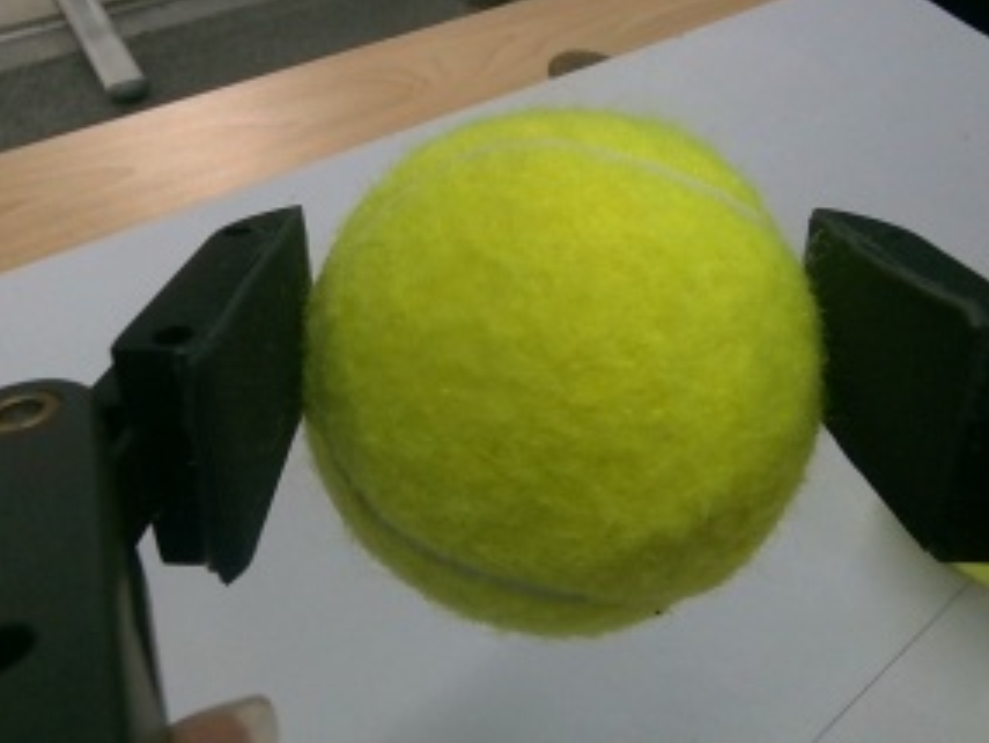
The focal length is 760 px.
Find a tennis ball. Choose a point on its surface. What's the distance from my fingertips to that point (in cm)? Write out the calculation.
Where the fingertips would meet: pixel (539, 293), depth ≈ 10.8 cm
Tennis ball: pixel (563, 355), depth ≈ 8.4 cm
Forward = object depth − fingertip depth = 8.4 − 10.8 = -2.4 cm
Right of the fingertips ≈ 0.2 cm
Down from the fingertips ≈ 0.8 cm
Straight-line distance = √(forward² + right² + down²) = √((-2.4)² + 0.2² + 0.8²) = 2.5 cm
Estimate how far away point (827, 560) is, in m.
0.260
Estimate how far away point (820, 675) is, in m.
0.236
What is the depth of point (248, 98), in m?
0.411
